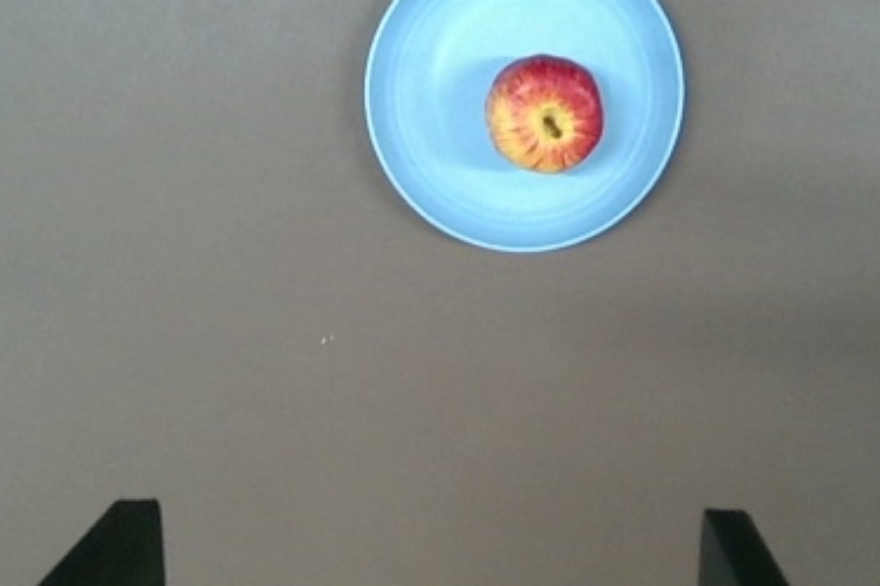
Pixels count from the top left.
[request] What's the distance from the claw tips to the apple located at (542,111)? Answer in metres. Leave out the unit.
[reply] 0.390
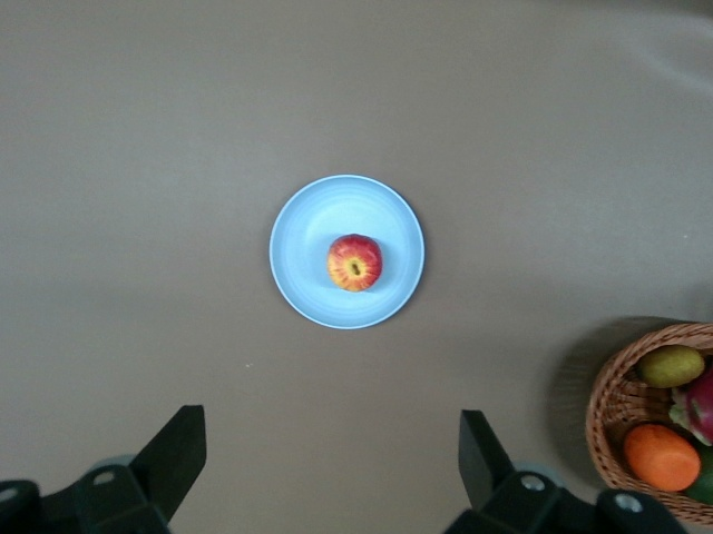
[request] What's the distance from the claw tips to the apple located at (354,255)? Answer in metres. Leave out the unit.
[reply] 0.360
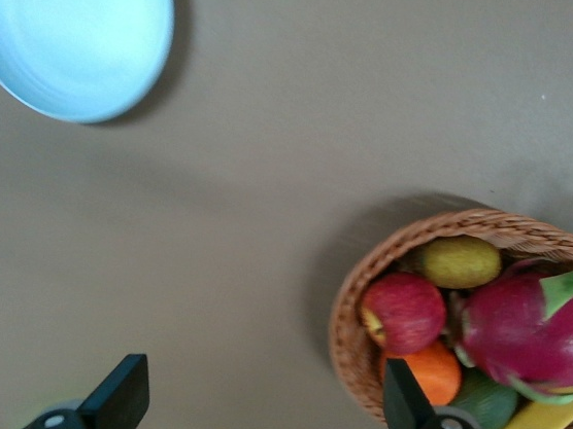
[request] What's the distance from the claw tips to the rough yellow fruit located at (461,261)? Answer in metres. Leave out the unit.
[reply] 0.238
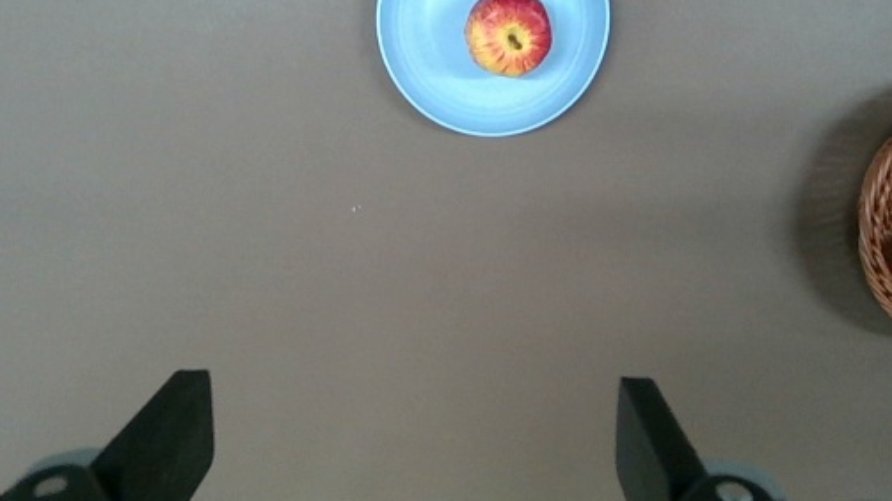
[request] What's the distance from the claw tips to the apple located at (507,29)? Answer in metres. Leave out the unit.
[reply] 0.422
